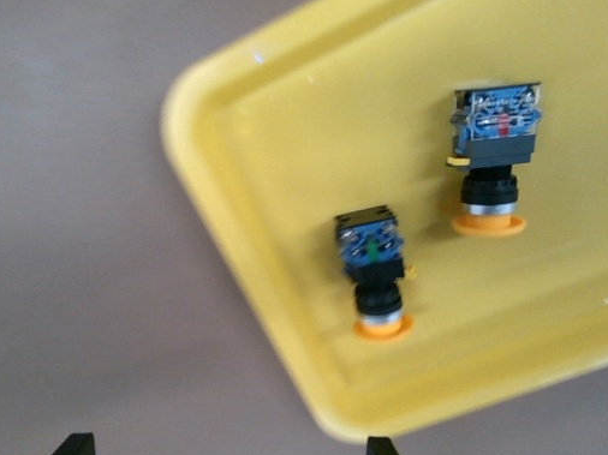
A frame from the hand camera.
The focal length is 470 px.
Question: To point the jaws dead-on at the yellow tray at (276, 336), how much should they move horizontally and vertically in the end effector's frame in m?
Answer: right 0.018 metres; up 0.009 metres

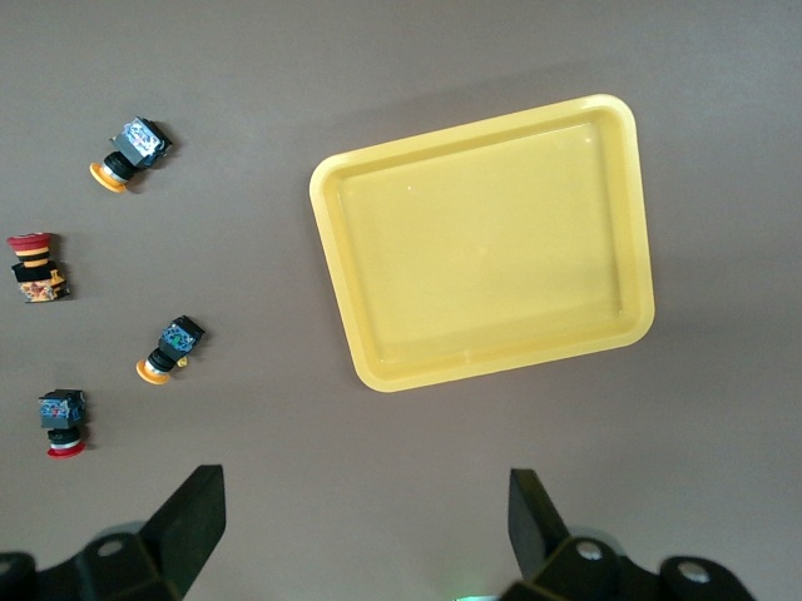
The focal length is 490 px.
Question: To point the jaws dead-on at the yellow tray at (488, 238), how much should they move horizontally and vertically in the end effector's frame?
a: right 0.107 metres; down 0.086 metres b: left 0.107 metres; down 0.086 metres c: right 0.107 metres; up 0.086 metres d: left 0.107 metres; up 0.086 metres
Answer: c

